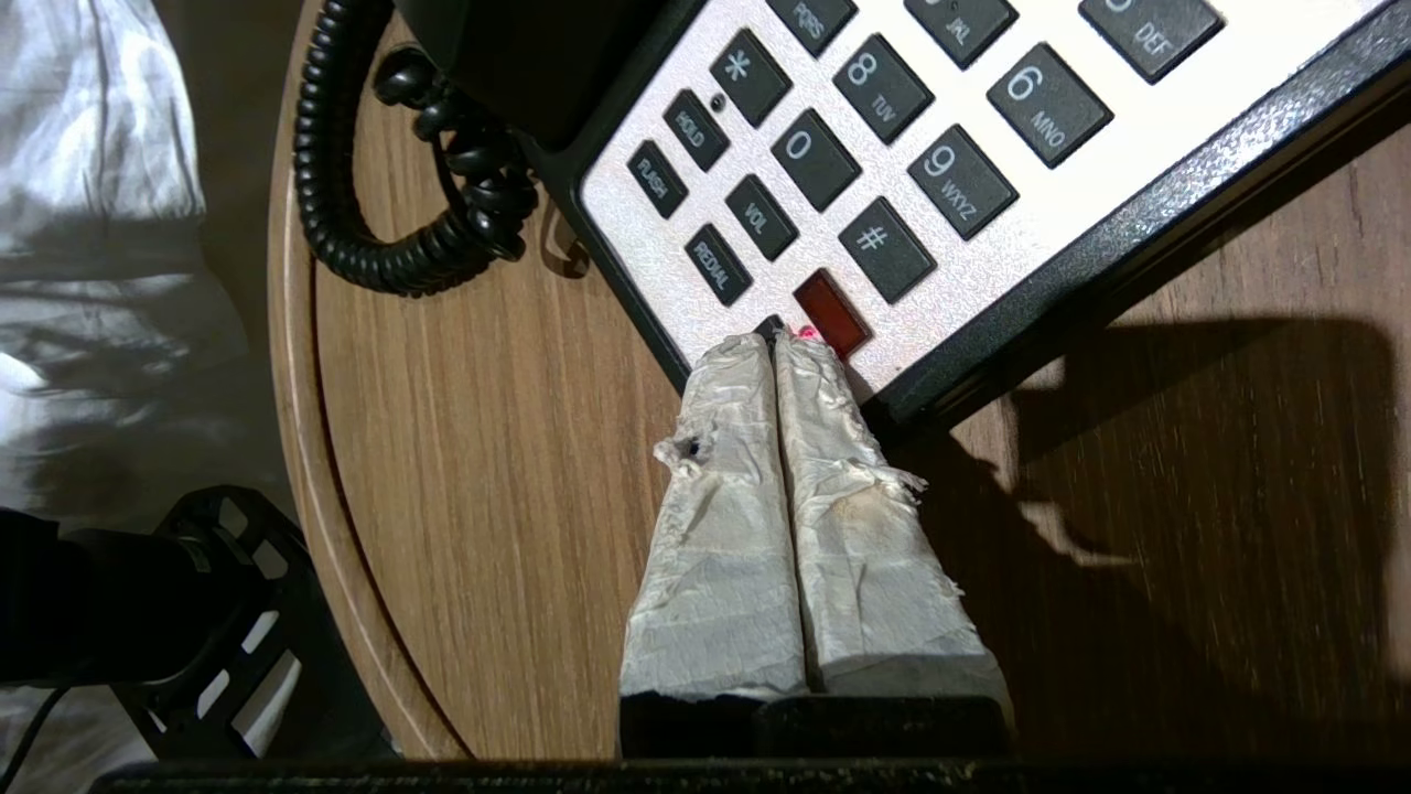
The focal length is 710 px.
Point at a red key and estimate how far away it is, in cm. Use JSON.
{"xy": [832, 312], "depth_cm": 12.2}
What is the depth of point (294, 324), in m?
0.256
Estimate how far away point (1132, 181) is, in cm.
9.4
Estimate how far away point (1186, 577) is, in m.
0.129
